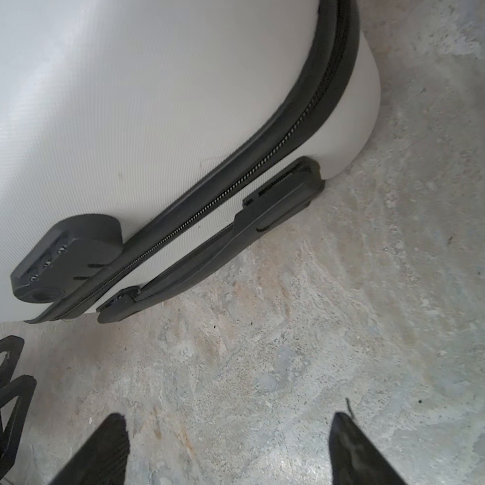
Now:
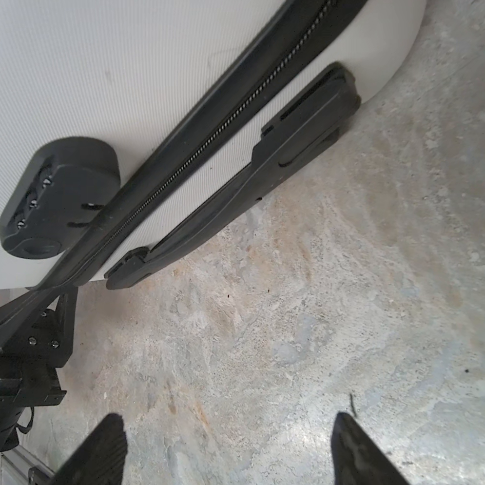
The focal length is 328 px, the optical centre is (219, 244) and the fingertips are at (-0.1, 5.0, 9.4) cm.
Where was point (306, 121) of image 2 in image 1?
[278, 200]
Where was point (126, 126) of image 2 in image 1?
[129, 205]
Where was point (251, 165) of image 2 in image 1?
[233, 228]
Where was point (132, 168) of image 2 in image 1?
[132, 231]
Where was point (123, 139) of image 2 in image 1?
[126, 213]
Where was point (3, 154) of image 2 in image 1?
[28, 226]
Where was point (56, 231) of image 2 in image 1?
[63, 283]
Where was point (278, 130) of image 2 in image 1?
[256, 203]
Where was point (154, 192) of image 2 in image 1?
[150, 248]
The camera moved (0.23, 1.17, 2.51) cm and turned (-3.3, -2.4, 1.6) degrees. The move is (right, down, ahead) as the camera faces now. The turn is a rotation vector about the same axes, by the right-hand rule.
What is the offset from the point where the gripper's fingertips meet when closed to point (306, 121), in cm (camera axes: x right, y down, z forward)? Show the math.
Same point in image 1: (278, 200)
Lens distortion: small, but non-square pixels can throw off triangulation
Depth ~ 14.7 cm
Right of the camera ~ 3.9 cm
Down from the camera ~ -5.2 cm
From the fingertips = (right, down, depth) - fingertips = (3.9, -5.2, 14.7) - (-0.1, 5.0, 9.4) = (4.0, -10.2, 5.3) cm
Is that point where the fingertips would close? no
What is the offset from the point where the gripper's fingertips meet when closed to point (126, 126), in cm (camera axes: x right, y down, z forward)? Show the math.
Same point in image 1: (129, 205)
Lens distortion: small, but non-square pixels can throw off triangulation
Depth ~ 12.4 cm
Right of the camera ~ -3.5 cm
Down from the camera ~ -4.2 cm
From the fingertips = (right, down, depth) - fingertips = (-3.5, -4.2, 12.4) - (-0.1, 5.0, 9.4) = (-3.4, -9.2, 3.0) cm
Is that point where the fingertips would close? no
